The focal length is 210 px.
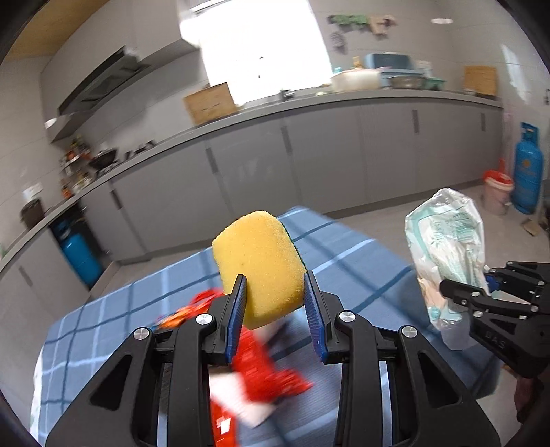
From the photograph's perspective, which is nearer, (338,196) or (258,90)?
(338,196)

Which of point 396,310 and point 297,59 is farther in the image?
point 297,59

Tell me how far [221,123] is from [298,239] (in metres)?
0.88

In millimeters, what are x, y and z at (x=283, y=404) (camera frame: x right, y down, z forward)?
(12, 198, 175)

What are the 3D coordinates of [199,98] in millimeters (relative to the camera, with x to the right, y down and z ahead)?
(-520, -900, 1248)

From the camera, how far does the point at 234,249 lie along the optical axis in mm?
132

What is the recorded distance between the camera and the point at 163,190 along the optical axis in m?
1.21

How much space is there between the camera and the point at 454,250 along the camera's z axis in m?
0.15

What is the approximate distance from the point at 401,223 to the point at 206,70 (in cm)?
179.2

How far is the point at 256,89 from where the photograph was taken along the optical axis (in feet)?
4.58

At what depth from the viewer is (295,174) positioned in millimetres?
1176

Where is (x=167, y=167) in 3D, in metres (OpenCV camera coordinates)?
(-0.631, -0.350, 1.140)

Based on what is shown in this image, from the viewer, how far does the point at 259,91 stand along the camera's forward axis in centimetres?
140.1

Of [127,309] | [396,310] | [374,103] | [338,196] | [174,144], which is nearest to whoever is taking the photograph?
[396,310]

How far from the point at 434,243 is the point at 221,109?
154.2 cm

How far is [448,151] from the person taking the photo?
103.8 centimetres

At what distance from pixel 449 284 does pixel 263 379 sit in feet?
0.64

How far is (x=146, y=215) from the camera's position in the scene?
130.3 centimetres

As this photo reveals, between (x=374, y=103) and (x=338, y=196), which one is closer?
(x=374, y=103)

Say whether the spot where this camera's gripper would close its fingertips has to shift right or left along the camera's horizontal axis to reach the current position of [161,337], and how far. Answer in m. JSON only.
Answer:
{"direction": "left", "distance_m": 0.043}

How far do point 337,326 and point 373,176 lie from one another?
1295 millimetres

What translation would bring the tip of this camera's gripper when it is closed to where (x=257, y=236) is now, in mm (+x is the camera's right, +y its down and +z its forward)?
(-9, -28, 0)

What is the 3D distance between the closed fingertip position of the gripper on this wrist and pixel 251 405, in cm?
16.4

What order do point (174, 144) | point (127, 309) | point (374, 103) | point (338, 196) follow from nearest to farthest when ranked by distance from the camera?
point (127, 309) → point (374, 103) → point (174, 144) → point (338, 196)

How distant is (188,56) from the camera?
120.5 centimetres

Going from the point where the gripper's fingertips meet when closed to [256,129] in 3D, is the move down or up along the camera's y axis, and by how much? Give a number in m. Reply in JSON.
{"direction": "up", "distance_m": 0.547}

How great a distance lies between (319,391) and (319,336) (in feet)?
0.60
